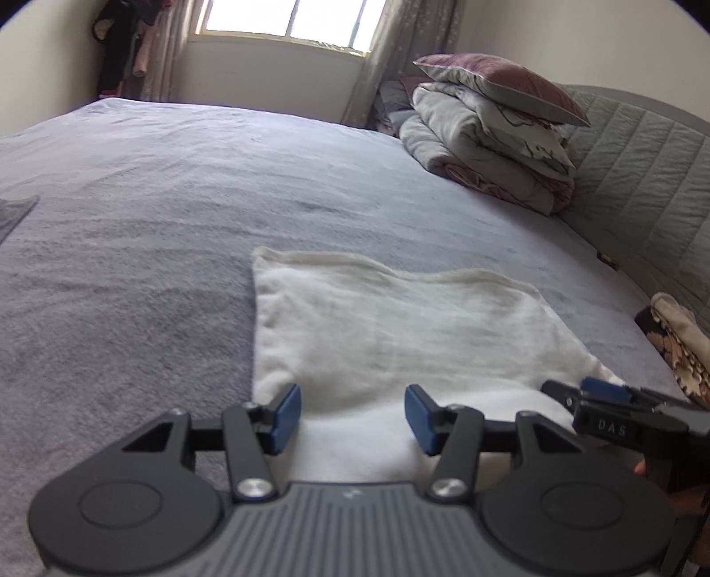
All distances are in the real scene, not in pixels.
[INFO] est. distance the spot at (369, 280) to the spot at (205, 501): 25 centimeters
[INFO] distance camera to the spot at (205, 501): 5 centimeters
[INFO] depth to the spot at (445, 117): 91 centimeters
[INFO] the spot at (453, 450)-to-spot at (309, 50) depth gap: 178 centimeters
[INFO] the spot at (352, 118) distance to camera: 218 centimeters
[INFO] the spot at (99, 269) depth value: 23 centimeters
